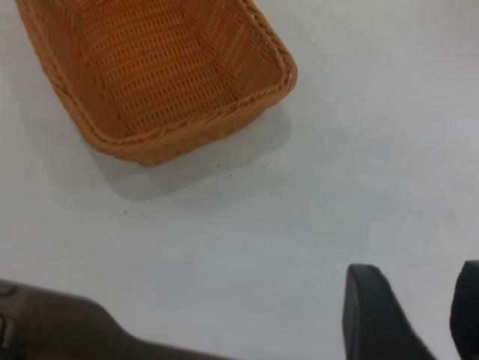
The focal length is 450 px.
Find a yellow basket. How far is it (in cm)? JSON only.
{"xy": [158, 75], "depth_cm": 50.0}
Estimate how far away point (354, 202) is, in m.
0.45
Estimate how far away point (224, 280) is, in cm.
41.6
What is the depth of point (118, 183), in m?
0.45
